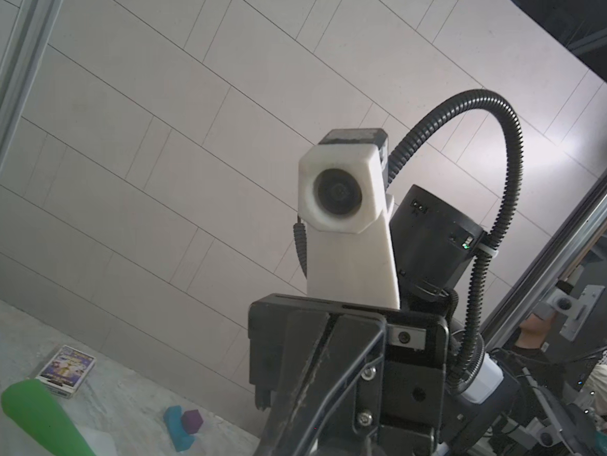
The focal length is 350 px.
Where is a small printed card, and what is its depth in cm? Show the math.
Location: (63, 373)
Edge pixels: (51, 358), (82, 382)
Size in pixels = sqrt((82 - 51)^2 + (382 - 358)^2) = 39 px
Physical size: about 6.6 cm
Distance = focal length * physical size / size in pixels = 350 * 6.6 / 39 = 59.2 cm
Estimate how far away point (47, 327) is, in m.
0.66
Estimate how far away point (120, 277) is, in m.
0.70
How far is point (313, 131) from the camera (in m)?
0.64
